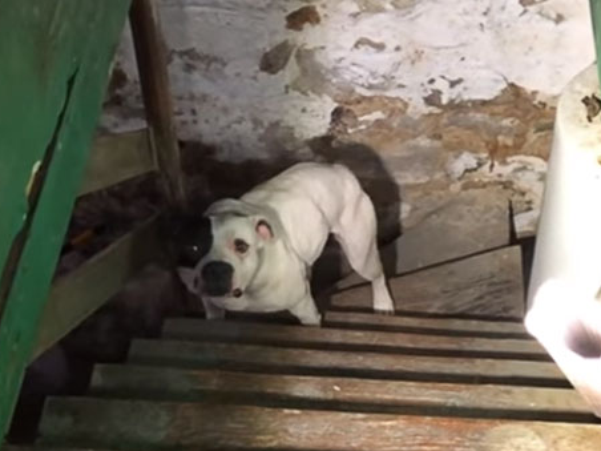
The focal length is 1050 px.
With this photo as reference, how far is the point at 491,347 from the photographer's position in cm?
280

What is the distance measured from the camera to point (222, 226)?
2.53 meters

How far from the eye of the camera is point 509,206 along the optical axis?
10.9 ft

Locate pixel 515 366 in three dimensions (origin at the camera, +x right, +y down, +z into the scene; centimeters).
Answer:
(51, 34, 252)

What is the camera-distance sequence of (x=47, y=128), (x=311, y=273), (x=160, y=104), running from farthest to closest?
(x=311, y=273)
(x=160, y=104)
(x=47, y=128)

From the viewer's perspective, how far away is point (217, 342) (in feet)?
8.68

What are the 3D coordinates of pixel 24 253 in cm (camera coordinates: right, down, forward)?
(-46, 5, 174)

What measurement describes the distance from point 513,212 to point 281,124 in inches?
32.4

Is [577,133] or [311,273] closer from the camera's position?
[577,133]

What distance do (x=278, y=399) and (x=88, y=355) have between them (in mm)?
1082

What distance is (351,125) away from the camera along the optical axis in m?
3.08

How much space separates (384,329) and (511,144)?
67cm

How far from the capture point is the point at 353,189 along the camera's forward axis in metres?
2.92

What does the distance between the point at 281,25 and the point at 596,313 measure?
1.29 meters

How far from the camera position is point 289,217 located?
2736 mm

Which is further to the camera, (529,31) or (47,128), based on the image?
(529,31)

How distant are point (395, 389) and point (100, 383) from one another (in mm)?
641

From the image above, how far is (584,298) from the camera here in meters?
1.86

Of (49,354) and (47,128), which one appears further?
(49,354)

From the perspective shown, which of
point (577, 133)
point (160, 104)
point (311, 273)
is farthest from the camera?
point (311, 273)

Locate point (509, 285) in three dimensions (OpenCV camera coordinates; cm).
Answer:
(65, 19, 328)

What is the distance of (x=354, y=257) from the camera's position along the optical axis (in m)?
3.05

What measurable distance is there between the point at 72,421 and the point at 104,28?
0.81m
